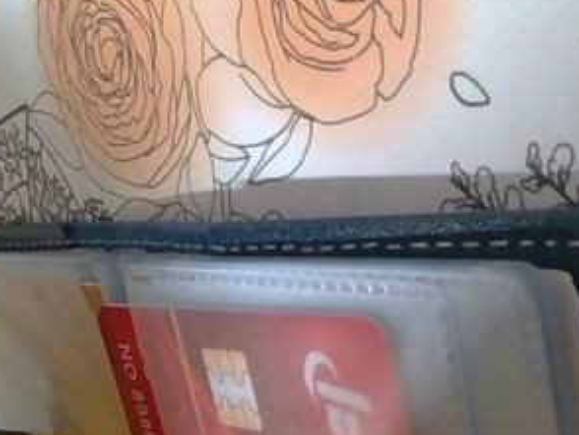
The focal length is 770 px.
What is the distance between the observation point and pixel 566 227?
6.8 cm

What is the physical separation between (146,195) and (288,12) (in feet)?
0.13

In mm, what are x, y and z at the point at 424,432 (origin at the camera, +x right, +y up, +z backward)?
(14, -23, -79)

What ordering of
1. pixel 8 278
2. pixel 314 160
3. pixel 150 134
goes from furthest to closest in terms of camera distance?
pixel 8 278 → pixel 150 134 → pixel 314 160

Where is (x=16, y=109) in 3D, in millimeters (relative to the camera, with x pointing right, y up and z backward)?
(-46, 18, -139)

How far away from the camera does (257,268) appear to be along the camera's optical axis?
3.69 inches

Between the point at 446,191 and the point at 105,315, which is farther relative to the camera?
the point at 105,315

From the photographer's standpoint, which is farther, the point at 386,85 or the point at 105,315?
the point at 105,315

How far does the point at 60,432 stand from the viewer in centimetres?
15.4

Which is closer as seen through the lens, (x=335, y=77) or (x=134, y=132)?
(x=335, y=77)

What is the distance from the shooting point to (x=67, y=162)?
13.1 cm

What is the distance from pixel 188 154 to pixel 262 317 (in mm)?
28

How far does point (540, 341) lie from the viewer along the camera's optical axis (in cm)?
6.9

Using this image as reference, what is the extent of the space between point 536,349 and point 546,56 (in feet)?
0.09

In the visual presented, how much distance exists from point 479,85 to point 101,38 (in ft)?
0.21

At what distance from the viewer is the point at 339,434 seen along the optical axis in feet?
0.29

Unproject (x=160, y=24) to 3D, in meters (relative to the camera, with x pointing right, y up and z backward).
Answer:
(-0.016, 0.025, -0.105)

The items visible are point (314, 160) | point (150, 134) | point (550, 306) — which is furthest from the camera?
point (150, 134)

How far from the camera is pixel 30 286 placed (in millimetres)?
146

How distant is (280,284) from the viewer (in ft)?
0.29

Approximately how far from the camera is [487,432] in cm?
7.4

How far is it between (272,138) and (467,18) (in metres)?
0.03
